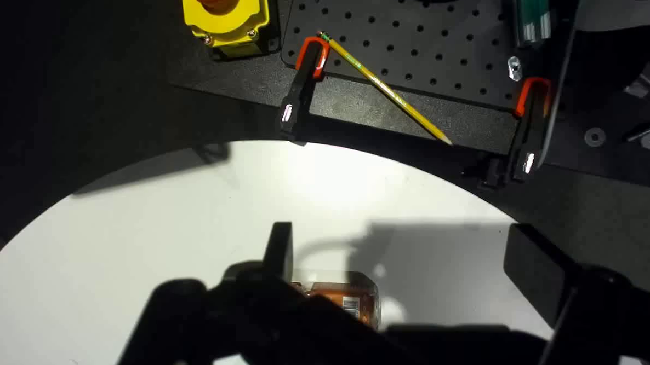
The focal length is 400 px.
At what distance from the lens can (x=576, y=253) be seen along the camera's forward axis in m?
1.10

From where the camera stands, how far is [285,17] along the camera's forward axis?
42.3 centimetres

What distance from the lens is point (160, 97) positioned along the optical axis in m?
1.31

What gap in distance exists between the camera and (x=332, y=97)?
42.8 centimetres

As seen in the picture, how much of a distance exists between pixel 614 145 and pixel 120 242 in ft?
1.84

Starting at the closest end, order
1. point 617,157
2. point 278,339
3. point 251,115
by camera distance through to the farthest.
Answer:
1. point 278,339
2. point 617,157
3. point 251,115

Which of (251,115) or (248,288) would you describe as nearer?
(248,288)

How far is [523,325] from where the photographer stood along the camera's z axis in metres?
0.45

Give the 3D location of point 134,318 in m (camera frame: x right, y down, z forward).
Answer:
(-0.239, 0.171, 0.507)

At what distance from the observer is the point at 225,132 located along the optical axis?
4.219ft

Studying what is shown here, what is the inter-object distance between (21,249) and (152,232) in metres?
0.18

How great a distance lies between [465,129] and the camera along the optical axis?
1.327ft

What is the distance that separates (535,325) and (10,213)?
1.65 meters

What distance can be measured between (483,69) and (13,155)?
5.271ft

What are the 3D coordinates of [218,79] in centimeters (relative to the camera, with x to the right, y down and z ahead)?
(-11.8, -11.5, 44.8)

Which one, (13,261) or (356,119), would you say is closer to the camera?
(356,119)

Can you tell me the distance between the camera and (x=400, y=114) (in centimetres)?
41.7
